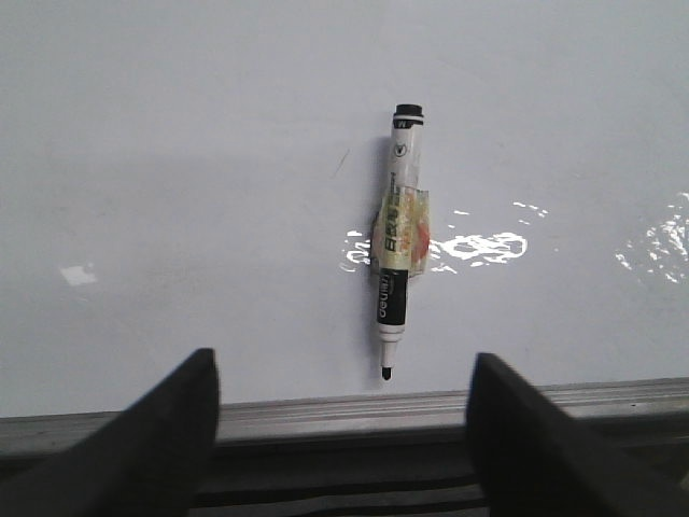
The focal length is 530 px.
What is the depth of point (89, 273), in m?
0.275
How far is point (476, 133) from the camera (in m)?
0.283
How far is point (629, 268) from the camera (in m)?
0.291
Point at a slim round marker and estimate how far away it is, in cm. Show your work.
Pixel: (407, 121)
Endpoints: (384, 378), (407, 104)
Span in the image = √((407 - 384)² + (378 - 104)²) = 275 px
True span ≈ 13.5 cm
Depth = focal length × true span / span in the image = 530 × 13.5 / 275 = 26.0 cm
